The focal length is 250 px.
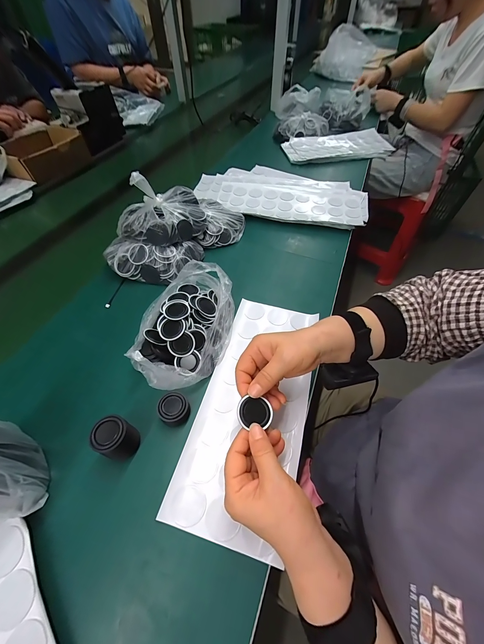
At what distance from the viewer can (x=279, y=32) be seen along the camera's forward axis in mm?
894

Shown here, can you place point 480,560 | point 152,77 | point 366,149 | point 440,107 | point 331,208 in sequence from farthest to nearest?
1. point 152,77
2. point 440,107
3. point 366,149
4. point 331,208
5. point 480,560

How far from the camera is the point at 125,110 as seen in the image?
1068 millimetres

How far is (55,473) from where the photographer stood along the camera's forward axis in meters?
0.299

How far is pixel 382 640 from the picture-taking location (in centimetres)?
20.2

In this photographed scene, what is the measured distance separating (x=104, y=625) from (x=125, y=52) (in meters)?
1.938

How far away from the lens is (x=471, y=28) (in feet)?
2.518

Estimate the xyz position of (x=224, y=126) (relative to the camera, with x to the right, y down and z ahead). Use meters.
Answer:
(-0.074, -0.816, 1.047)

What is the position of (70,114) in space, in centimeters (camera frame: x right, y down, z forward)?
(-52.3, -63.5, 76.9)

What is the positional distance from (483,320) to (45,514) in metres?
0.499

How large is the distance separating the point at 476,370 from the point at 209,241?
46.5cm

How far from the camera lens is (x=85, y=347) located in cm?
41.4

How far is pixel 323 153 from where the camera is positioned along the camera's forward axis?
0.797 meters

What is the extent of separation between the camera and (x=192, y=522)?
274 millimetres

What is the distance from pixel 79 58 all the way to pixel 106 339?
4.683 ft

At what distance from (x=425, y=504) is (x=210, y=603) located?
21.8cm

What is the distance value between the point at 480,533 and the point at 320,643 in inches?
5.44

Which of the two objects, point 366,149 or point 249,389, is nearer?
point 249,389

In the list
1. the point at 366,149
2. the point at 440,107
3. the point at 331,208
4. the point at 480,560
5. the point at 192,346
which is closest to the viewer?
the point at 480,560

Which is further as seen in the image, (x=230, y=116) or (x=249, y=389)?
(x=230, y=116)

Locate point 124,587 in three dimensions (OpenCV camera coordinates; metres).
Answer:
(-0.114, 0.257, 0.243)

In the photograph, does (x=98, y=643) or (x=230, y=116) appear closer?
(x=98, y=643)

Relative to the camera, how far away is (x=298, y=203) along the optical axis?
624 millimetres
